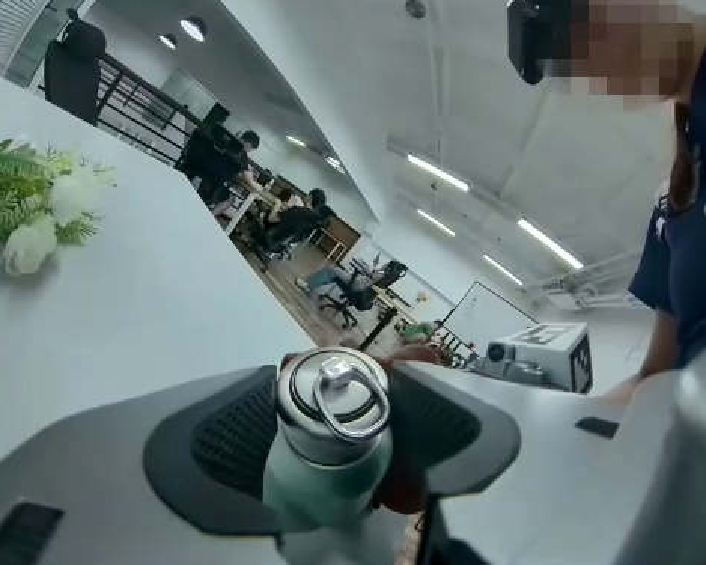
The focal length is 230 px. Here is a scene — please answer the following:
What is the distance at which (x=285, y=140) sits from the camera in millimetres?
5310

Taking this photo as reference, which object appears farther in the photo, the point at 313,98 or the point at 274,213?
the point at 313,98

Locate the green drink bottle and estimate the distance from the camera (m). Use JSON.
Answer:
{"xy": [330, 436], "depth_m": 0.079}

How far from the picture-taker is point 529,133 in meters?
2.453

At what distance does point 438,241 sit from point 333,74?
4282 mm

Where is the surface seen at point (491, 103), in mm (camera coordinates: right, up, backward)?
(2039, 2469, -2430)

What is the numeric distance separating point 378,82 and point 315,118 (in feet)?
4.857

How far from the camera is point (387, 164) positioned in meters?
5.388

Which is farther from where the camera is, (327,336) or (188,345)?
(327,336)

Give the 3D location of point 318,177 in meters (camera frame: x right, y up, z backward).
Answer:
(-0.855, 2.667, -5.334)

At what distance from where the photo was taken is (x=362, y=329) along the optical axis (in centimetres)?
344.9

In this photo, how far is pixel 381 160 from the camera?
202.51 inches

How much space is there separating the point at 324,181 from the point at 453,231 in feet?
11.459

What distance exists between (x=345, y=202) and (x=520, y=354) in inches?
220.62

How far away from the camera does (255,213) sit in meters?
2.393

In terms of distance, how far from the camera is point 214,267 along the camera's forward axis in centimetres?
35.5

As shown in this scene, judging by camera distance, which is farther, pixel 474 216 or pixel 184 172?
pixel 474 216

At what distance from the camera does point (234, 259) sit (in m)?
0.432
